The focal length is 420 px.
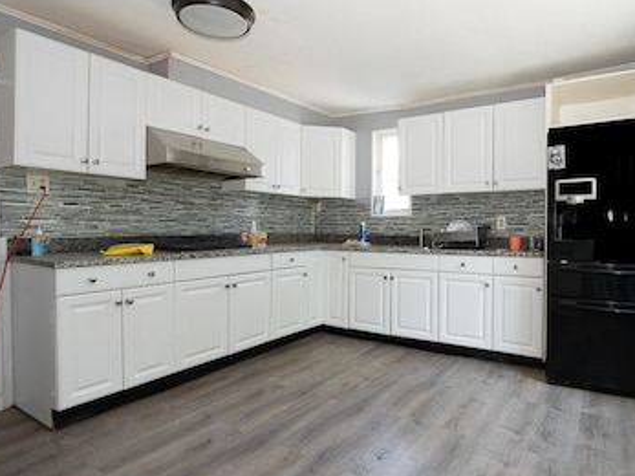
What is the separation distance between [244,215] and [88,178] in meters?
1.31

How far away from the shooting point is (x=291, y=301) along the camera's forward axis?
11.7 ft

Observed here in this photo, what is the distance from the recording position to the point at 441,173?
3.54m

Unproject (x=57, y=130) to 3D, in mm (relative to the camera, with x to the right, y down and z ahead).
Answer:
(-1407, -591, 2502)

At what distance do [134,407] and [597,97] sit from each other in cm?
367

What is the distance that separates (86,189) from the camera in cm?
292

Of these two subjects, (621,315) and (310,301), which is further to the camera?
(310,301)

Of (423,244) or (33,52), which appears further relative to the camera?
(423,244)

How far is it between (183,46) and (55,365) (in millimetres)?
2146

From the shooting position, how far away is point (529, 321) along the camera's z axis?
289 cm

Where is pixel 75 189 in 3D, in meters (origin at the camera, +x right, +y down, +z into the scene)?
(-1.50, -0.31, 2.87)

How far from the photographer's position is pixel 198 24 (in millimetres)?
2443

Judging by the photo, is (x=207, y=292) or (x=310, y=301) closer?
(x=207, y=292)

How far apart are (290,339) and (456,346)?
139 centimetres

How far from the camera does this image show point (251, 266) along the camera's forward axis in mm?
3227

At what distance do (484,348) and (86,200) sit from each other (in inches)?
116

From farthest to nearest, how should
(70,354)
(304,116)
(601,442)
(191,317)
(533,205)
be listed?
(304,116), (533,205), (191,317), (70,354), (601,442)

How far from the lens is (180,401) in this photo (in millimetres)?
2535

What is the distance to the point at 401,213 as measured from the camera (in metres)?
4.11

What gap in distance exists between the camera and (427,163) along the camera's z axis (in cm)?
363

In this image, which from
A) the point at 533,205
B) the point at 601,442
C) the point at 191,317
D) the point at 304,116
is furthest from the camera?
the point at 304,116

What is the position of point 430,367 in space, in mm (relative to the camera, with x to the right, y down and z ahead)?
(848, 938, 3013)

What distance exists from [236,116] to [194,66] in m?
0.45
